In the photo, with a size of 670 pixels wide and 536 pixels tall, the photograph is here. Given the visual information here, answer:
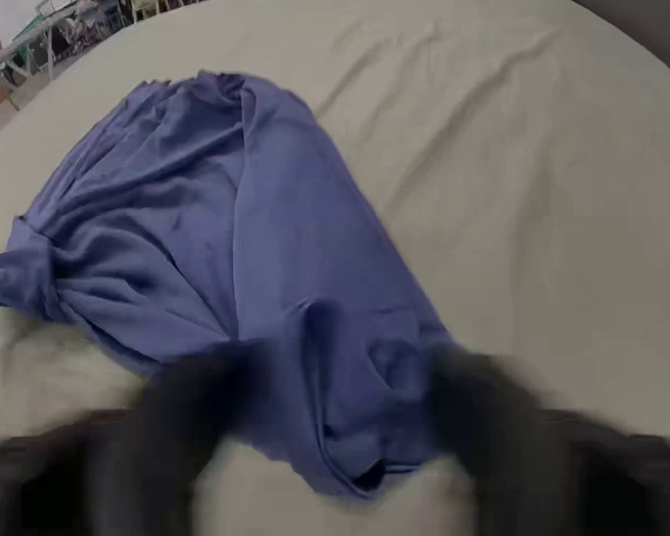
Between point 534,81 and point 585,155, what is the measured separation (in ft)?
0.439

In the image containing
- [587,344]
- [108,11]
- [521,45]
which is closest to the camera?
[587,344]

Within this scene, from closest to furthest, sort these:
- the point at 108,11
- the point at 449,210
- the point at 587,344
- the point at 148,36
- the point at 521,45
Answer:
the point at 587,344, the point at 449,210, the point at 521,45, the point at 148,36, the point at 108,11

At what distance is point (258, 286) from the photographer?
174mm

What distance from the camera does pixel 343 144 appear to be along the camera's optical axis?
0.766 ft

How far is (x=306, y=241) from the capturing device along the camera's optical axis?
0.182 m

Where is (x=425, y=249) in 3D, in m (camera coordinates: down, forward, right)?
(-0.010, 0.180, 0.055)

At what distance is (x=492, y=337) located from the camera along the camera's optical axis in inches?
5.95

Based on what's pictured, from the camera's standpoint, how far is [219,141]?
0.245 meters

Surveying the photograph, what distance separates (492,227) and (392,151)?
3.77 inches

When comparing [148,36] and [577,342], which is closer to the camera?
[577,342]

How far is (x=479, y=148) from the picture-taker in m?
0.217

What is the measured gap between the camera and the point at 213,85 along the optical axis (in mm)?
267

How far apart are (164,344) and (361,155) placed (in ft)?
0.651

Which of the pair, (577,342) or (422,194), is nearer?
(577,342)

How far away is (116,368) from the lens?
0.530 ft

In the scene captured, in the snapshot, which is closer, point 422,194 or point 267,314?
point 267,314

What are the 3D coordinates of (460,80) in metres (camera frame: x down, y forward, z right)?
(-0.196, 0.271, 0.138)

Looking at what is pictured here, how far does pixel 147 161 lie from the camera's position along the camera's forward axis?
24.3 cm

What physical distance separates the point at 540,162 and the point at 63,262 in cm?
40.0

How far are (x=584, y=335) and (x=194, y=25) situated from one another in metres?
0.950

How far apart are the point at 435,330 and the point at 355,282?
0.167 ft

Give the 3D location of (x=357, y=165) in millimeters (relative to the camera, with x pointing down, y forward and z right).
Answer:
(-76, 219, 17)
